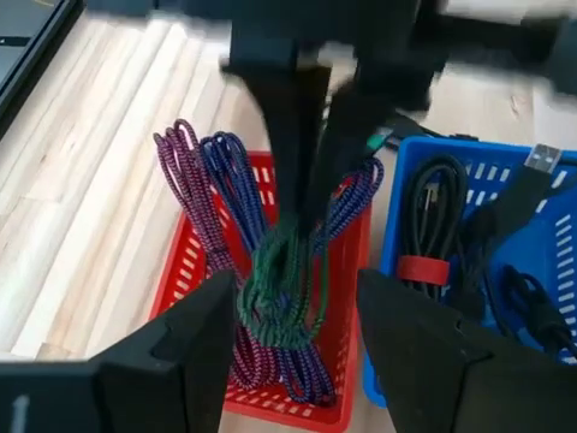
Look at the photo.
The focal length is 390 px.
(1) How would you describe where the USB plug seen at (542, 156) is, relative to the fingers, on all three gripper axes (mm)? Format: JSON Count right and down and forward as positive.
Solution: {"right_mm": 122, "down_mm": -21, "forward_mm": 87}
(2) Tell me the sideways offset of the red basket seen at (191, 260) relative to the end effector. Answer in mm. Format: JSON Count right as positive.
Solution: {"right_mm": -56}
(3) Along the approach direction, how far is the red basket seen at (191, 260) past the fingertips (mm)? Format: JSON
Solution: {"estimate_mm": 127}
